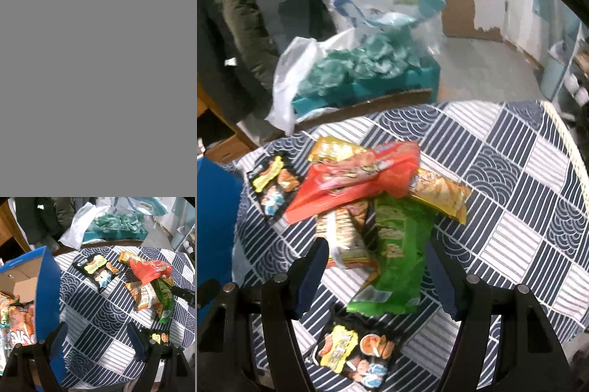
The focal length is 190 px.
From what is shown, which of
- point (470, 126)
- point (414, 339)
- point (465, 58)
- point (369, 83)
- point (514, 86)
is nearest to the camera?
point (414, 339)

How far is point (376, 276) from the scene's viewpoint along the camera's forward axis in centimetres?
16.6

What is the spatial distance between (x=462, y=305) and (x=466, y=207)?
0.575 ft

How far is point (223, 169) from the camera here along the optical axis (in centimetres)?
22.2

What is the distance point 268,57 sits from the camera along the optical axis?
277 millimetres

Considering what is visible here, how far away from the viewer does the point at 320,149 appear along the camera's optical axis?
0.777 feet

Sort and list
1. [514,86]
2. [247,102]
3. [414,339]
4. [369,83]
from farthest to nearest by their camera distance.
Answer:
[514,86]
[247,102]
[369,83]
[414,339]

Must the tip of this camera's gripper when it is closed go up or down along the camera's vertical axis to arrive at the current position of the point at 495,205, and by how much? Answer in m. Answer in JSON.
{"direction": "up", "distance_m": 0.024}

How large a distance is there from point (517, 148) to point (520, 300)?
0.816 ft

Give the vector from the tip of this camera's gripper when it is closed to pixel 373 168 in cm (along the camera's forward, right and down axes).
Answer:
(3.1, -0.6, -6.0)

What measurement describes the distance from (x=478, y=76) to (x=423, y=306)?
110.4 cm

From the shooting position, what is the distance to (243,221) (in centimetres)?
23.2

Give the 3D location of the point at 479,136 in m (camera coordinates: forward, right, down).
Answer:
(0.245, 0.130, -0.088)

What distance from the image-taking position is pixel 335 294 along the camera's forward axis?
0.202 metres

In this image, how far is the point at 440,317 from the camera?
0.177 meters

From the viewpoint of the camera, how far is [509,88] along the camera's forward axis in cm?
76.0

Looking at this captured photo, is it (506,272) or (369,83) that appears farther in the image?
(369,83)

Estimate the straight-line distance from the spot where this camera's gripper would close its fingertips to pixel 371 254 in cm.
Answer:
6.7

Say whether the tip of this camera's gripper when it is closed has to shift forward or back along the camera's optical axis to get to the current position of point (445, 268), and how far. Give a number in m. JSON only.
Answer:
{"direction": "back", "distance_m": 0.045}

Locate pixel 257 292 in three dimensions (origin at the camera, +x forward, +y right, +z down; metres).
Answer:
(0.061, -0.062, 0.046)

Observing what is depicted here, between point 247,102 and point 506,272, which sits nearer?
point 506,272

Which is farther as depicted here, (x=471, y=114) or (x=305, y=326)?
(x=471, y=114)

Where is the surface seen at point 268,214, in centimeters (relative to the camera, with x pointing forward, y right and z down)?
(21.9, -17.5, 2.7)

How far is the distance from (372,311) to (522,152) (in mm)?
291

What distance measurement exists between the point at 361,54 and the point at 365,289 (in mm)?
415

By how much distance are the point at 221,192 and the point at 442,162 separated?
36.2cm

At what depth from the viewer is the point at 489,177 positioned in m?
0.231
